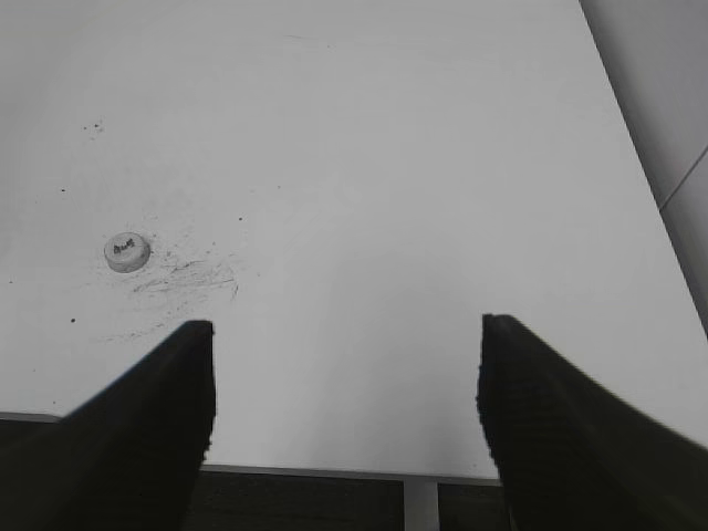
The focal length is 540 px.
The camera sees the spot at pixel 568,40 at a depth of 23.2 inches.
The camera sees the spot at pixel 510,304 at a depth of 15.7 inches.
The camera sees the spot at pixel 328,267 at a depth of 16.2 inches.
